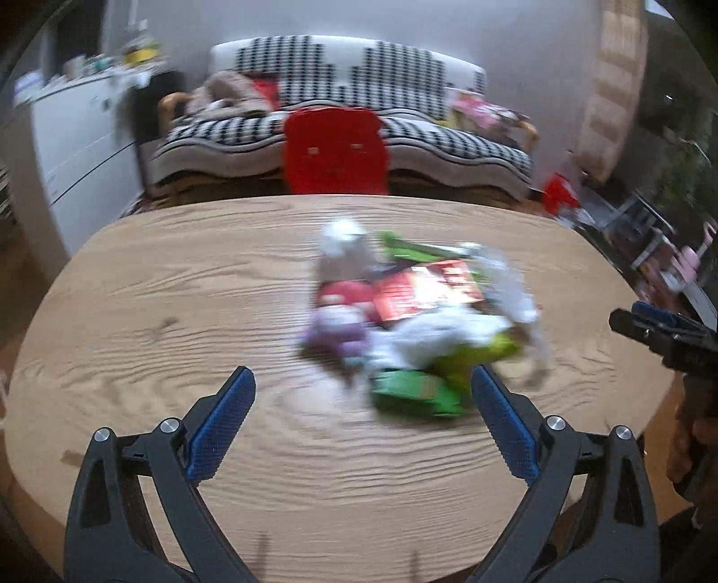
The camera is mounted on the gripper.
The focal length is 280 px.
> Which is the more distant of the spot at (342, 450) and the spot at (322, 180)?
the spot at (322, 180)
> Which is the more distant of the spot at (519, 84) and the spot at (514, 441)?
the spot at (519, 84)
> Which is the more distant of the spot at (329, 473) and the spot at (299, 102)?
the spot at (299, 102)
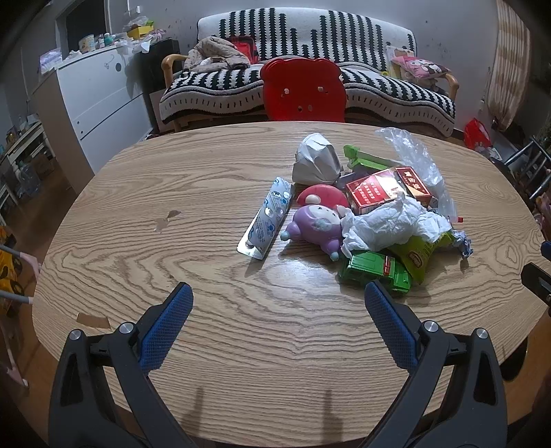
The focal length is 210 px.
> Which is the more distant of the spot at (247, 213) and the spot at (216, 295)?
the spot at (247, 213)
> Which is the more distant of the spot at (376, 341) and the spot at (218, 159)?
the spot at (218, 159)
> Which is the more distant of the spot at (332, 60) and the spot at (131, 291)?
the spot at (332, 60)
